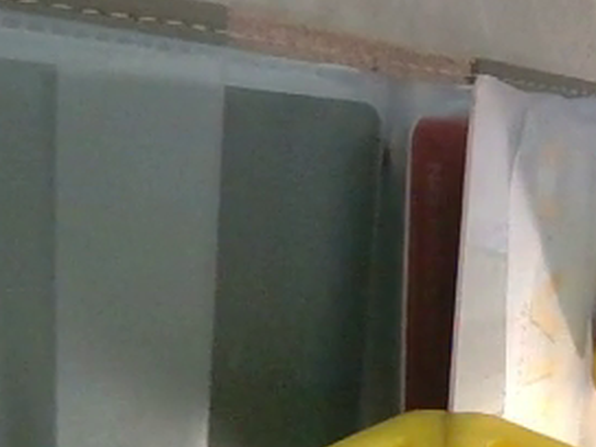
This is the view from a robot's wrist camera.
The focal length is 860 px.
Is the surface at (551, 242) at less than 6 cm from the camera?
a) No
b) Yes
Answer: a) No
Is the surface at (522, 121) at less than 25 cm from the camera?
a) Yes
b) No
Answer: a) Yes
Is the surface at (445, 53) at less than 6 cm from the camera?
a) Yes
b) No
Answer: b) No
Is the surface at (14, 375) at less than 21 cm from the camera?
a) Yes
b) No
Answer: a) Yes
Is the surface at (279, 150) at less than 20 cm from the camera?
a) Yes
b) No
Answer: a) Yes
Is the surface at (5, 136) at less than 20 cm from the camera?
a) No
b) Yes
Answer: b) Yes
